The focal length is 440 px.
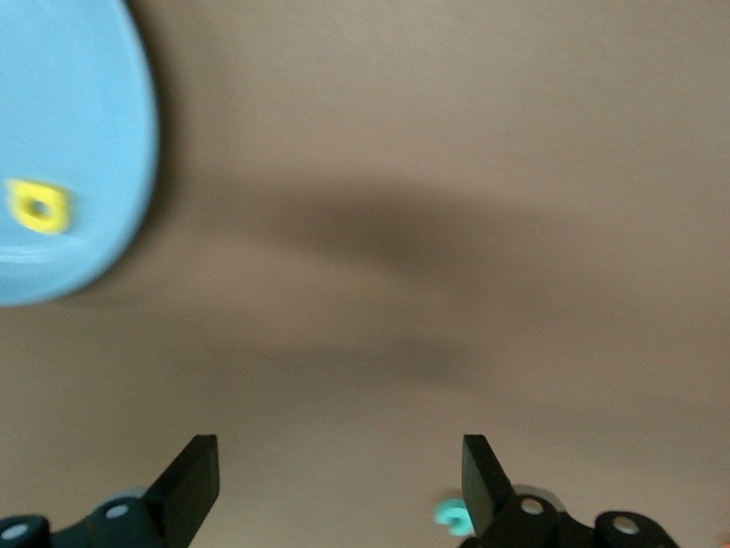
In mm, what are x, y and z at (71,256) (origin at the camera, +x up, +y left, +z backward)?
(12, 152, -225)

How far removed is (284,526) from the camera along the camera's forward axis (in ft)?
0.992

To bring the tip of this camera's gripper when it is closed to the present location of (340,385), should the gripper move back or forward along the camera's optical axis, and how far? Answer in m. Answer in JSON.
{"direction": "forward", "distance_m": 0.094}

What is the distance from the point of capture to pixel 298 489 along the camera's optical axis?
28.9cm

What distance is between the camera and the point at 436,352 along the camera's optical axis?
0.811ft

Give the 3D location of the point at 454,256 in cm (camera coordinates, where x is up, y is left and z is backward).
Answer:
(1.2, -4.4, -22.7)

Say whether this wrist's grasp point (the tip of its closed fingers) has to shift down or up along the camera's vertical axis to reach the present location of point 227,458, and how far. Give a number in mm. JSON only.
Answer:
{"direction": "down", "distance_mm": 53}

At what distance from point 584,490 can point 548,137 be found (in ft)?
0.718

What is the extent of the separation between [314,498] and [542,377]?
16.7cm

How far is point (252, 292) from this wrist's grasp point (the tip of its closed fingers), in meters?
0.107

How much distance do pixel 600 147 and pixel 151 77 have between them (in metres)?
0.212

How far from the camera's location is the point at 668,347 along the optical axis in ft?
0.786

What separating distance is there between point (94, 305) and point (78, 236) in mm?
43

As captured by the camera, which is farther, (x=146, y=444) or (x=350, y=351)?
(x=146, y=444)

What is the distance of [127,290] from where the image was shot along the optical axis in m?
0.243

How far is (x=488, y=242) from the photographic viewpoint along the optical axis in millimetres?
224

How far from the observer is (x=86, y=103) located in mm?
205

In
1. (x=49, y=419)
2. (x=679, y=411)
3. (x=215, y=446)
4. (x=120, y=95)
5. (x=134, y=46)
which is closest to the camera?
(x=215, y=446)

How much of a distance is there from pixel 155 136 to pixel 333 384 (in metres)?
0.161

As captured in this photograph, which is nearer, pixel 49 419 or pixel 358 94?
pixel 358 94

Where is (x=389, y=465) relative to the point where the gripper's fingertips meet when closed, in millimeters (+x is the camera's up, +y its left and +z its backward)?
(-55, -24, -113)

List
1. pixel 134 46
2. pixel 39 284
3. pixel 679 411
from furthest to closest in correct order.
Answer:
pixel 679 411 > pixel 39 284 > pixel 134 46

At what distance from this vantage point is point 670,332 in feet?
0.776

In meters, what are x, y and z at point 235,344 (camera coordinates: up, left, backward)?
(-0.037, 0.076, -0.252)

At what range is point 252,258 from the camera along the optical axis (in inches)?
9.18

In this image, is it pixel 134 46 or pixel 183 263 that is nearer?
pixel 134 46

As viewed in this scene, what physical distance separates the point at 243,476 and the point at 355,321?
0.137 meters
